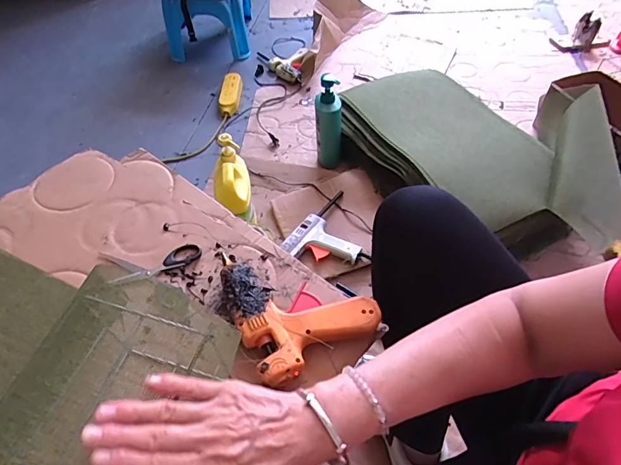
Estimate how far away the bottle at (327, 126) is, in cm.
108.3
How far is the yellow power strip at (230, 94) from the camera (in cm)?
135.7
